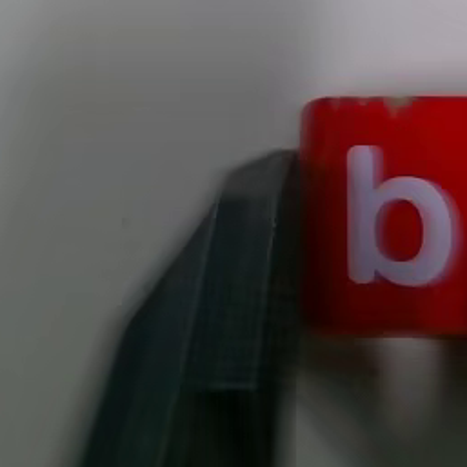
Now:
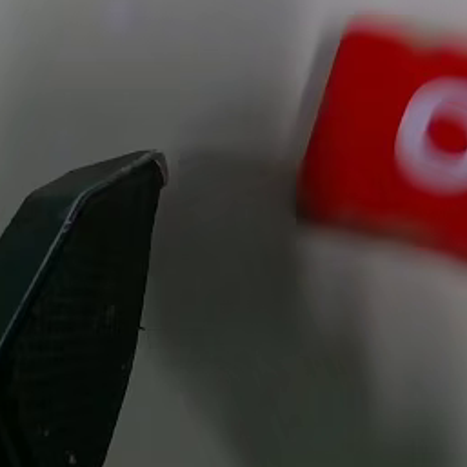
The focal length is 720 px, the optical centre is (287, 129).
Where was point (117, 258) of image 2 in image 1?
on the gripper
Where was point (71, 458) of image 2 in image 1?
on the gripper
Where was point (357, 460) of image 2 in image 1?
out of view
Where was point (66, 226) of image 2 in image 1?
on the gripper
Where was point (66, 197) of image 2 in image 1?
on the gripper
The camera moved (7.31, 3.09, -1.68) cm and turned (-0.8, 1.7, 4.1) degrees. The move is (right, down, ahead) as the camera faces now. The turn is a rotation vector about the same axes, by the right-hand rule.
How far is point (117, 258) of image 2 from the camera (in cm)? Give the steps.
Same point in image 1: it moves with the camera, so can't triangulate
Depth ≈ 8.3 cm
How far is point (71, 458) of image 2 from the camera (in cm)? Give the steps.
Same point in image 1: it moves with the camera, so can't triangulate
Depth ≈ 6.9 cm
